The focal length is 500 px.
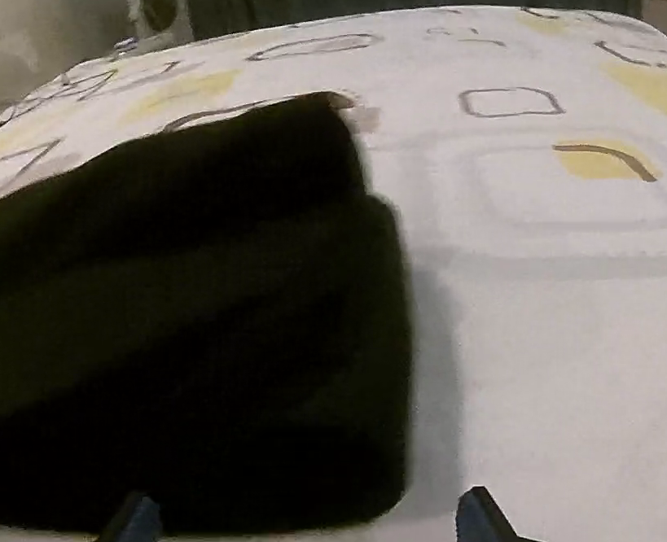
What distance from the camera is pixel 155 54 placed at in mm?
1457

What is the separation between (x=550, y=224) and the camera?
29.3cm

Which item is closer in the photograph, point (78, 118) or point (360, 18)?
point (78, 118)

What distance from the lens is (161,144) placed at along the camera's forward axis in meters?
0.237

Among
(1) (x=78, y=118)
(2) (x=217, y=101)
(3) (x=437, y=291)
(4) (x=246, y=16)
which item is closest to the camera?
(3) (x=437, y=291)

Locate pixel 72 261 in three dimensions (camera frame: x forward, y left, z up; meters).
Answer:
(0.218, 0.125, 0.009)

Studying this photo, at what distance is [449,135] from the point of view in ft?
1.427

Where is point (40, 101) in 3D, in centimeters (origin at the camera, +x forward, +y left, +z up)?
(118.7, 80.7, 52.1)

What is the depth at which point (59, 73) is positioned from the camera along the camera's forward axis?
1455mm

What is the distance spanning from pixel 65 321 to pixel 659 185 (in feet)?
1.335

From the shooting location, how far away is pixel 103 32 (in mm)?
2158

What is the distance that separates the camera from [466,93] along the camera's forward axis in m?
0.544

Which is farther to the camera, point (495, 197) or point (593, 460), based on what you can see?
point (495, 197)

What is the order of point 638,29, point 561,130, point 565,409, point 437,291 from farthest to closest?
point 638,29 > point 561,130 > point 437,291 > point 565,409

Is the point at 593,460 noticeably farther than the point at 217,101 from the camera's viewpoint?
No

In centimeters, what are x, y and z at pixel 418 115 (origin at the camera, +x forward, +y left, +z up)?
(49.1, -8.6, 16.1)

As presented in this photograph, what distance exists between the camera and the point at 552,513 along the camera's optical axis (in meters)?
0.141

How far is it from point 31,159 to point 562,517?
0.813 metres

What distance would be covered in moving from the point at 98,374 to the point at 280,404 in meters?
0.068

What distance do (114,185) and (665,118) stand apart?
1.826 feet

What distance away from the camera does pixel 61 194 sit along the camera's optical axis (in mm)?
234

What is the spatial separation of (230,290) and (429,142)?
29.5 centimetres

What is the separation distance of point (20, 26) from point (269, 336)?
176.4 centimetres
